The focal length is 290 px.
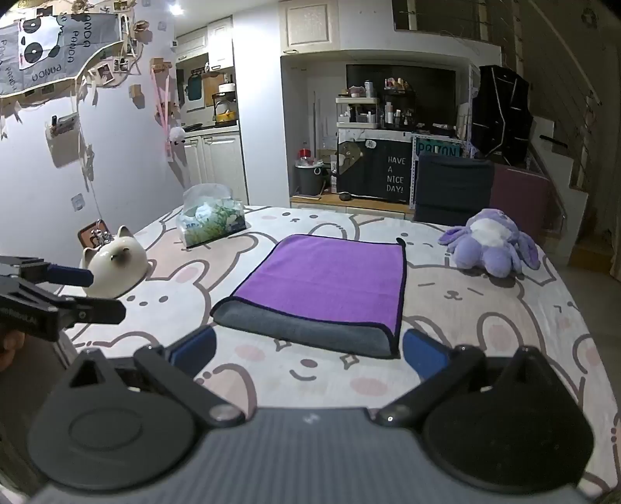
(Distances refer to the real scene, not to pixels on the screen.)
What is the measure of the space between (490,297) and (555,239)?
2190 mm

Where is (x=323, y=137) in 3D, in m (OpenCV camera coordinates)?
(0.118, -1.200, 2.576)

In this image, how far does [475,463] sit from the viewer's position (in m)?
0.037

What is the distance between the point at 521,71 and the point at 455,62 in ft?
1.741

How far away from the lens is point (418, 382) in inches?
13.49

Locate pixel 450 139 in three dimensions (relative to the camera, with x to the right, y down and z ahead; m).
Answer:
(1.033, -0.914, 1.819)

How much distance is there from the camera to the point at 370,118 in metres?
2.050

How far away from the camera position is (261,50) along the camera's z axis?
185.5 cm

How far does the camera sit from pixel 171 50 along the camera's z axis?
3.300 ft

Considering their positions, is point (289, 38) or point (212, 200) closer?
point (212, 200)

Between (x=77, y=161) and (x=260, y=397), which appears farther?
(x=77, y=161)

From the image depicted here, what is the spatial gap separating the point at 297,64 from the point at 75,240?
7.324 ft

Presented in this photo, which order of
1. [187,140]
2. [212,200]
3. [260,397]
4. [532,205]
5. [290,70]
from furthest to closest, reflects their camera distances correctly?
[187,140]
[290,70]
[532,205]
[212,200]
[260,397]

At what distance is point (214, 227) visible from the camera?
27.88 inches

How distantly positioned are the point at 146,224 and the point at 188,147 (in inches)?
70.18

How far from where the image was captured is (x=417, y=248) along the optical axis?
644 mm

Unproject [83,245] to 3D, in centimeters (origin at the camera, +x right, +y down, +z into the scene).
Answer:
(-50.2, -3.9, 49.2)

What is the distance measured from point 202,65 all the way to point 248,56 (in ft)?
3.254

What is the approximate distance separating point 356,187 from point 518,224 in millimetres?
1353

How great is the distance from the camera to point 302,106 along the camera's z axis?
2362 millimetres

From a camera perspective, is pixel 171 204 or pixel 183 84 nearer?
pixel 171 204

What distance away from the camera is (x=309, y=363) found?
15.14 inches

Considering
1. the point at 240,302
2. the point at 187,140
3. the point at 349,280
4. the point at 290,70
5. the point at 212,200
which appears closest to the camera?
the point at 240,302
